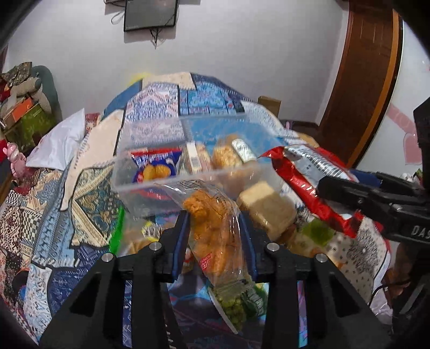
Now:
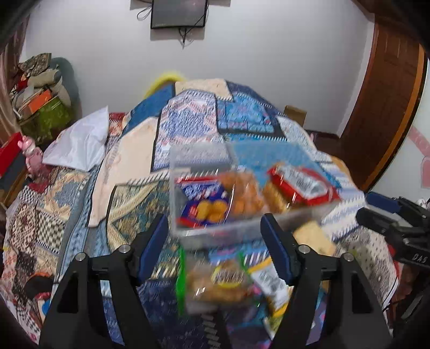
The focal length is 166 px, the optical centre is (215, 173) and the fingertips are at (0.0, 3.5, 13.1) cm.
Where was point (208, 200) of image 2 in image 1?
[152, 164]
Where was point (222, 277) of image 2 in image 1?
[153, 229]
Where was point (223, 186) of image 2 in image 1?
[172, 155]
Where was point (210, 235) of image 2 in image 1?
[149, 192]
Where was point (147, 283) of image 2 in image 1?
[99, 249]
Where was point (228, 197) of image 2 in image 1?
[174, 163]
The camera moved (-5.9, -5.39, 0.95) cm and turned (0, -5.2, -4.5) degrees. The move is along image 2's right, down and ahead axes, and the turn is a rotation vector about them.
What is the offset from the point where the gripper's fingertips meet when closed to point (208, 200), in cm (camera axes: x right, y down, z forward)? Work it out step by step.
Same point in image 1: (152, 164)
Lens distortion: too large to triangulate
Estimated depth ≈ 21.9 cm
Right of the camera = (x - centre x) × depth / focal length = (208 - 215) × 21.9 / 166 = -0.9 cm
Down from the camera = (y - centre y) × depth / focal length = (200 - 173) × 21.9 / 166 = 3.6 cm
From the fingertips = (right, down, depth) - fingertips = (-0.9, 3.6, 21.9) - (0.0, 3.5, 13.1) = (-0.9, 0.1, 8.8) cm
Is that point where the fingertips would close? no
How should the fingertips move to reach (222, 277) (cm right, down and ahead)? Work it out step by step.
Same point in image 1: (153, 229)
Lens distortion: too large to triangulate
Estimated depth ≈ 14.6 cm
Right of the camera ≈ 0.8 cm
Down from the camera ≈ 10.7 cm
From the fingertips = (right, down, depth) - fingertips = (0.8, 10.7, 14.6) - (0.0, 3.5, 13.1) = (0.8, 7.2, 1.5) cm
Is that point where the fingertips would close? no
